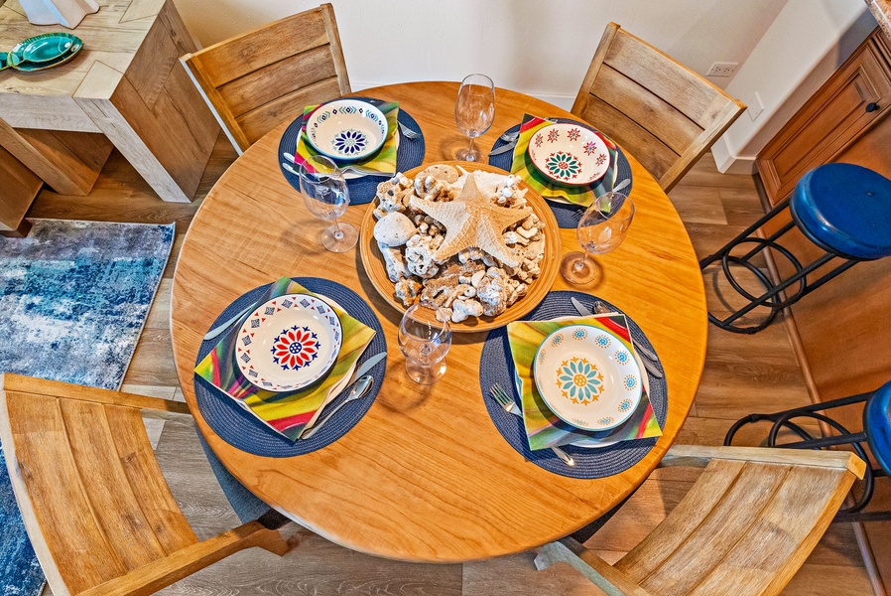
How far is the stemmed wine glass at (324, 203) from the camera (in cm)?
118.4
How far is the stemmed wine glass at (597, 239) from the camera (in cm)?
116.9
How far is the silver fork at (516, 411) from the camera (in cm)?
102.5
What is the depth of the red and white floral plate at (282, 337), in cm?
107.0
